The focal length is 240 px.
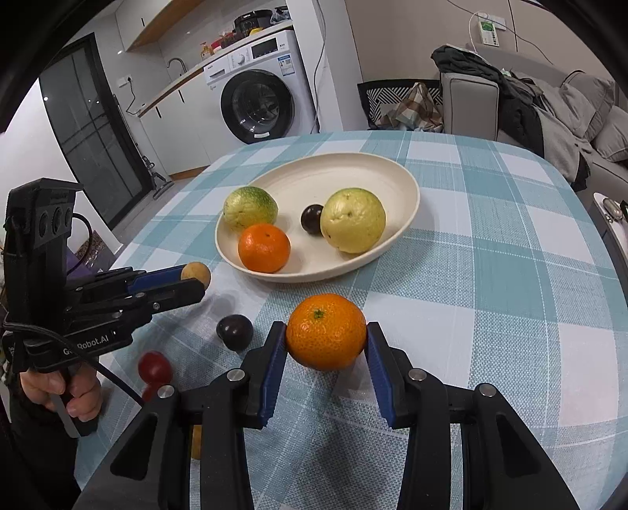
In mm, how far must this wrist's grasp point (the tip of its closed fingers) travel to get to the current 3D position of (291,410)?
55

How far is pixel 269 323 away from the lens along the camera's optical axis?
0.582 ft

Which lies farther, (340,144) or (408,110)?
(408,110)

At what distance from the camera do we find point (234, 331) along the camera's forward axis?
0.508 ft

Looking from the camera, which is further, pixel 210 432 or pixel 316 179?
pixel 316 179

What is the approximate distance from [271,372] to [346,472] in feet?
0.278

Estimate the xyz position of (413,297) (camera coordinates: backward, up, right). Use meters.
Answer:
(-0.165, -0.019, 0.064)

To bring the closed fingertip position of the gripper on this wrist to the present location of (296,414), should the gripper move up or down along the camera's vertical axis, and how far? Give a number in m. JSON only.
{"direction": "down", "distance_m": 0.052}

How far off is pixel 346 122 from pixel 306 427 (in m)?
1.450

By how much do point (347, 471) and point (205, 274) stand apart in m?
0.168

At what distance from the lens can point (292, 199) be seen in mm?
281

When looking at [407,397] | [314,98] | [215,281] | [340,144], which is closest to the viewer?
[407,397]

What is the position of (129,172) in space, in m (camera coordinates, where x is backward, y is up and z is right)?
(-1.715, 1.022, -2.017)

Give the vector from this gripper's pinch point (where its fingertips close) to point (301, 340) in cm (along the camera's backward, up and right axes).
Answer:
(2.0, 0.4, -1.2)

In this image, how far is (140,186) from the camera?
6.187 feet

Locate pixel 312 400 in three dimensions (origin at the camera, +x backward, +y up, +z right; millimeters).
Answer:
(-133, -80, -7)

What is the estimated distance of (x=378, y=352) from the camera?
91mm

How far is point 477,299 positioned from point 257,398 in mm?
158

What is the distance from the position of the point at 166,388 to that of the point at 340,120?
55.48 inches

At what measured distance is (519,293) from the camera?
14.1 cm

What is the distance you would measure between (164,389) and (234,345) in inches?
3.72

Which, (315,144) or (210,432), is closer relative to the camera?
(210,432)

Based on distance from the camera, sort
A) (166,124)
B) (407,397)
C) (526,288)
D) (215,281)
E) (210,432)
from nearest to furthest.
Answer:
(210,432) → (407,397) → (526,288) → (215,281) → (166,124)

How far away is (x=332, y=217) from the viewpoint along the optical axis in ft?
0.575

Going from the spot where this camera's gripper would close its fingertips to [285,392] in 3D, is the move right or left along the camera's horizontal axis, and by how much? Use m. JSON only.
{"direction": "left", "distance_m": 0.026}

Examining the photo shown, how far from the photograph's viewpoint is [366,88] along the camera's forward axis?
125.9 cm

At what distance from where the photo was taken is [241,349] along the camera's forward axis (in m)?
0.158
